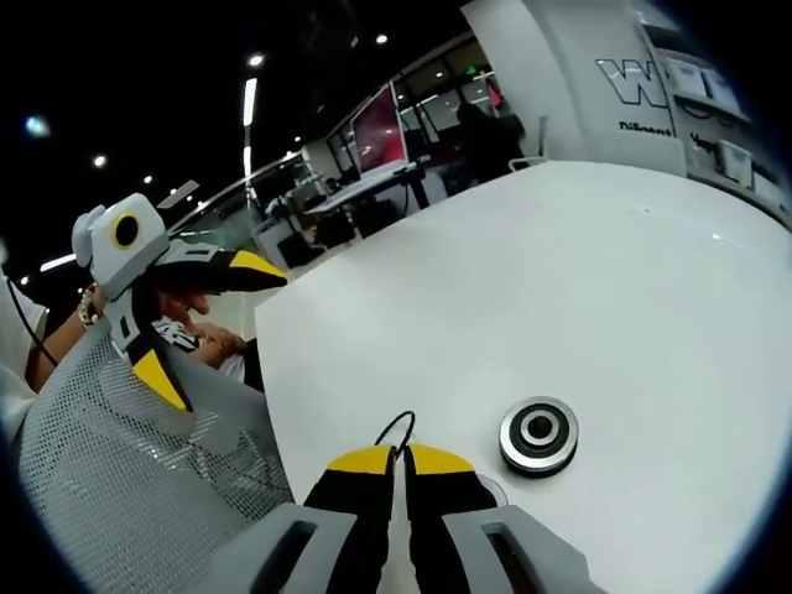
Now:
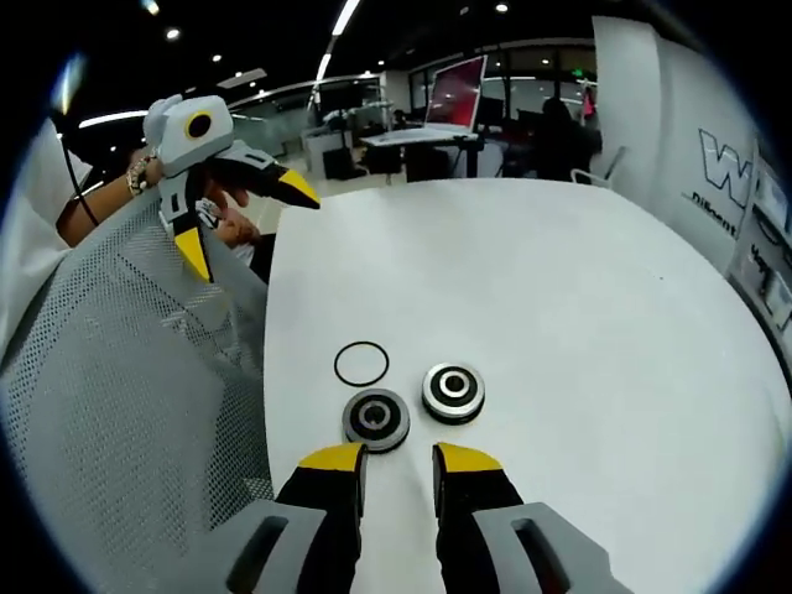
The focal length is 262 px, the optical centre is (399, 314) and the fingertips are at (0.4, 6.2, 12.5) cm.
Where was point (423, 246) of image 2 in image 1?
[413, 289]
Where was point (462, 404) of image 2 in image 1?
[555, 449]
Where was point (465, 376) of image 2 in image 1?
[550, 413]
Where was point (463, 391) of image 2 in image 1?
[553, 433]
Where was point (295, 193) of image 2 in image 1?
[252, 275]
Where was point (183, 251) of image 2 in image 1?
[146, 382]
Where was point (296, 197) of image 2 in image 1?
[255, 279]
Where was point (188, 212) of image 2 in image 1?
[142, 334]
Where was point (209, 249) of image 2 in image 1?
[178, 372]
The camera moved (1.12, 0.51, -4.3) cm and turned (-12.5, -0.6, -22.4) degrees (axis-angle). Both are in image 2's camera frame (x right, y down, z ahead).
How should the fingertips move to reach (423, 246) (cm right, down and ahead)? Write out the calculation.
Same point in image 1: (413, 289)
Lens distortion: small
Without the rotation = (413, 289) rotated by (12.5, 0.6, 22.4) degrees = (437, 239)
Parallax in x = 437 − 423 = 14 px
Pixels from centre = 437 − 399 = 38 px
Depth = (focal length × move right − pixels from centre × move ahead) / parallax = (262 × 1.12 − 38 × (-4.3)) / 14 = (293.44 − (-163.4)) / 14 = 456.84 / 14 = 32.6 cm
Right of the camera ≈ 3.1 cm
Down from the camera ≈ -8.7 cm
Offset = (right, down, depth) − fingertips = (3.1, -8.7, 32.6) − (0.4, 6.2, 12.5) = (2.7, -14.9, 20.1) cm
Is that point where the fingertips would close? no
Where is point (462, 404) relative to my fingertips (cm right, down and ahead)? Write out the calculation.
Same point in image 1: (555, 449)
Lens distortion: too large to triangulate
Estimated depth ≈ 15.4 cm
Right of the camera ≈ 3.9 cm
Down from the camera ≈ 5.6 cm
Offset = (right, down, depth) − fingertips = (3.9, 5.6, 15.4) − (0.4, 6.2, 12.5) = (3.5, -0.6, 2.9) cm
Is that point where the fingertips would close? no
